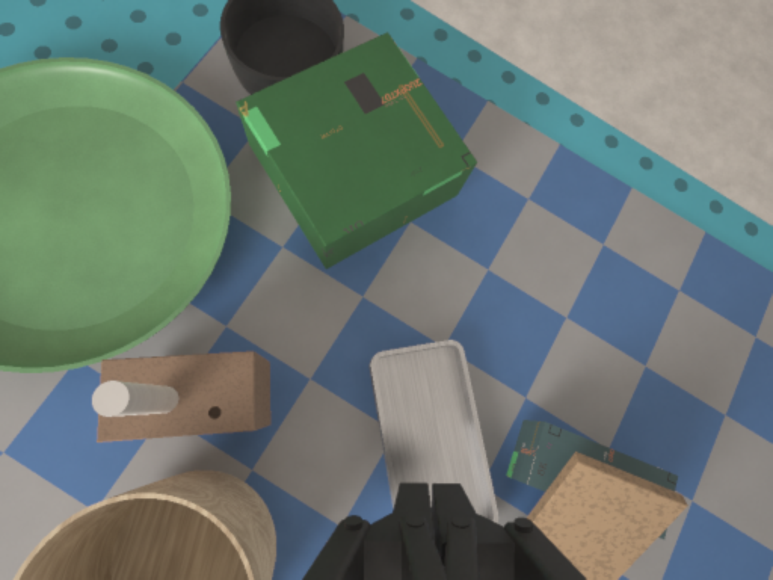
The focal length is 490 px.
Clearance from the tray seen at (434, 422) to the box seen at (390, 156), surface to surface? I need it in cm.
5.7 cm.

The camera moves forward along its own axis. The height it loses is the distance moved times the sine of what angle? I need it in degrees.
76 deg.

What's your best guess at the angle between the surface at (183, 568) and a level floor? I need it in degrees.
0 deg.

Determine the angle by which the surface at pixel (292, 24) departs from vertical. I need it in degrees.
89 deg.

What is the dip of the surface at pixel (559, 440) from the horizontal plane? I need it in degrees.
0 deg.

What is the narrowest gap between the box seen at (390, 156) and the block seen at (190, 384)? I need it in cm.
6.1 cm.

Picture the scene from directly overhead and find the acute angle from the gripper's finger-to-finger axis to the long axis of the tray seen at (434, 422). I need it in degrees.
79 deg.

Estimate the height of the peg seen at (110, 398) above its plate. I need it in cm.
5.2 cm.

